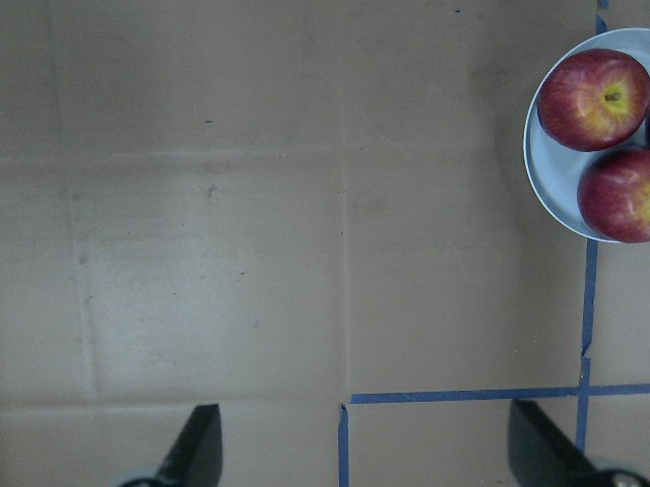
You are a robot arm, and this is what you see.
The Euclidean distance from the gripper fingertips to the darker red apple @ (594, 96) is 31.5 centimetres.
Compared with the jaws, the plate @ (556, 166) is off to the right.
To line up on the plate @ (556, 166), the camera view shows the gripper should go up.
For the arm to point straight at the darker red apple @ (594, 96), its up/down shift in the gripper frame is 14.8 centimetres up.
